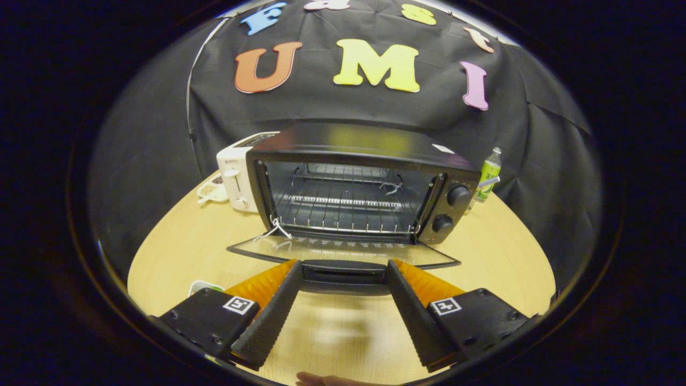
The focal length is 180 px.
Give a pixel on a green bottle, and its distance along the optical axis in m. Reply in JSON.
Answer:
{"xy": [488, 174], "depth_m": 0.407}

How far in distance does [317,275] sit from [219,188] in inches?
18.76

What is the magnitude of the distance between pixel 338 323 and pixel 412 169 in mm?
268

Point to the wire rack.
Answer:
(343,206)

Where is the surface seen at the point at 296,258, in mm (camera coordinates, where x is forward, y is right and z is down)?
(291, -92, 119)

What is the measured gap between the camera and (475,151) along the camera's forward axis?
0.65 metres

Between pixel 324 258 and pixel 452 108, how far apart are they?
78.5 cm

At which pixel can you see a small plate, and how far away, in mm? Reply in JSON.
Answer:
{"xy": [211, 191], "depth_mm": 422}

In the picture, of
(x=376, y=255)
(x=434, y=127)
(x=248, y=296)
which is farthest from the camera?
(x=434, y=127)

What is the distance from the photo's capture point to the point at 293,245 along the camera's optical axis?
0.31m

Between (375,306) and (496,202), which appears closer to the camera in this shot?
(375,306)

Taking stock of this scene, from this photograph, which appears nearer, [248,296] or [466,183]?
[248,296]

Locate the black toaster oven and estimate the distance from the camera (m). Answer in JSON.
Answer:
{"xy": [353, 144], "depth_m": 0.235}

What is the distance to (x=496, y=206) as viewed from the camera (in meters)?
0.47

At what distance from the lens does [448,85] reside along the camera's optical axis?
1.607ft

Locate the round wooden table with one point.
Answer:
[498,252]

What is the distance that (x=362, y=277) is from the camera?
0.15 m

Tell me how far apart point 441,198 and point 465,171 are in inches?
2.33

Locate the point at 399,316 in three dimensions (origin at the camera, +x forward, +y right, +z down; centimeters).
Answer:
(20.2, 7.9, 20.2)

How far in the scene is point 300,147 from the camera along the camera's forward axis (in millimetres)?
214

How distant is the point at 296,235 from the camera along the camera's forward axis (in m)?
0.31

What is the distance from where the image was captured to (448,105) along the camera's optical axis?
543 millimetres

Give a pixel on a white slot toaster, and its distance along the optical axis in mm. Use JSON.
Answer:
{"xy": [236, 179], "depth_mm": 315}
